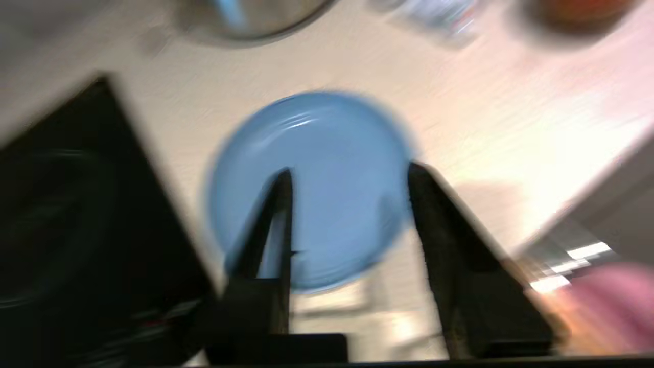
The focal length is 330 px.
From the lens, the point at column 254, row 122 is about 37.3 centimeters away.
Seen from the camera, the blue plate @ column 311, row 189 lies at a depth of 33.9 centimeters.
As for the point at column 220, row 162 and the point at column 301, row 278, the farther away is the point at column 220, row 162.
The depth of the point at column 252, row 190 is 35.0 centimeters.
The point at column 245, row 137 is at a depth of 37.1 centimeters.
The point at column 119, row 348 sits 31.1 centimeters from the camera.
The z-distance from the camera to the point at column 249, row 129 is 37.2 centimeters.
